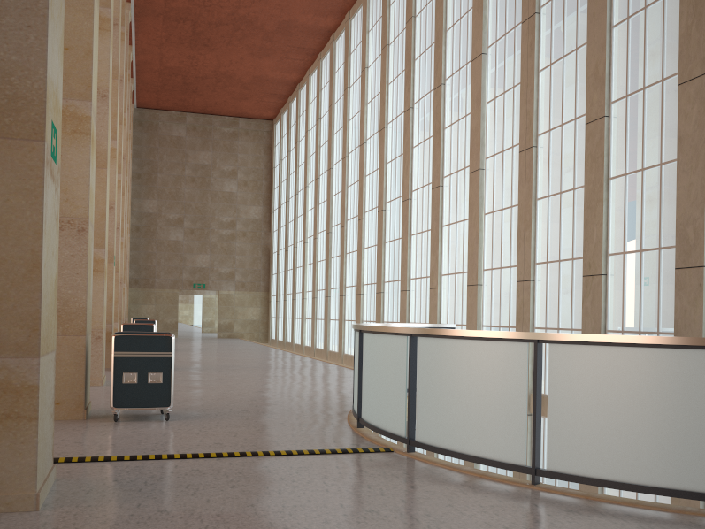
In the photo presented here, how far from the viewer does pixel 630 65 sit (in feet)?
54.8

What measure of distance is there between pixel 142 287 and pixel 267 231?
10500 mm

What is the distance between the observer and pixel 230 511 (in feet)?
24.6

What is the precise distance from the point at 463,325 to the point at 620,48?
1030cm

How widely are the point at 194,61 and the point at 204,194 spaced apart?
47.0 ft

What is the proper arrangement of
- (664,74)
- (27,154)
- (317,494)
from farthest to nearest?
1. (664,74)
2. (317,494)
3. (27,154)

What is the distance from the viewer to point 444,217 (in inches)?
1054

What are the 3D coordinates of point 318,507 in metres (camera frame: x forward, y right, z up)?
(7.69, -0.34, -2.42)

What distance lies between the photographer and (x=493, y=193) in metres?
23.0

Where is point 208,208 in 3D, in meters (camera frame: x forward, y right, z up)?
(61.63, -11.16, 4.32)

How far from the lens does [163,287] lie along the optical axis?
60.4 m

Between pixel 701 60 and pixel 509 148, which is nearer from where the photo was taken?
pixel 701 60

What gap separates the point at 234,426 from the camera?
1321 centimetres

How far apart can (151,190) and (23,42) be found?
54.4m

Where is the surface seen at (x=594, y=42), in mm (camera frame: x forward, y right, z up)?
(17824, 5493, 5009)

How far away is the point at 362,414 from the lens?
12.9 meters

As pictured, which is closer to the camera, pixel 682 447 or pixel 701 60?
pixel 682 447

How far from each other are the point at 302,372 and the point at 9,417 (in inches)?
736

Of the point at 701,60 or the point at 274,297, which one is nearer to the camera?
the point at 701,60

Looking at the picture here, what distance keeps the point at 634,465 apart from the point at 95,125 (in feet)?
38.2

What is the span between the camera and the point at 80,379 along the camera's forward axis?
45.5 feet

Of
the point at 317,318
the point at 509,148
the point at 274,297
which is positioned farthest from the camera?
the point at 274,297

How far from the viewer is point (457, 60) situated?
86.0 feet
